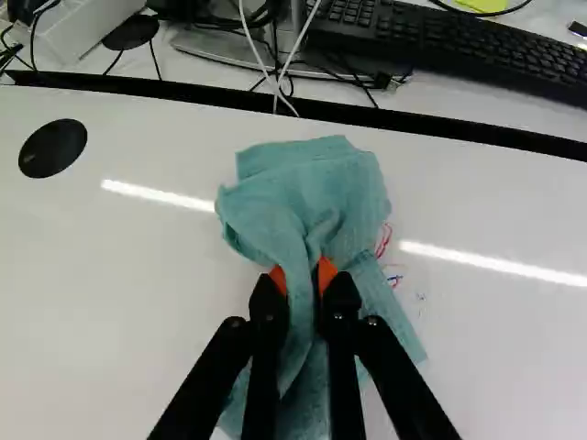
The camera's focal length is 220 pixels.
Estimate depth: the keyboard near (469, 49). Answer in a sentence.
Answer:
The keyboard near (469, 49) has a depth from the camera of 26.6 cm.
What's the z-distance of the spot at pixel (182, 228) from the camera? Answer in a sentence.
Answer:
Measured from the camera, the spot at pixel (182, 228) is 22.8 cm away.
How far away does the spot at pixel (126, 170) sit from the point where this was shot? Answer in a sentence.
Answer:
In camera coordinates, the spot at pixel (126, 170) has a depth of 25.1 cm.
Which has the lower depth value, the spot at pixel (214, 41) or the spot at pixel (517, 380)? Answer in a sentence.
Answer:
Measured from the camera, the closer of the spot at pixel (214, 41) and the spot at pixel (517, 380) is the spot at pixel (517, 380).
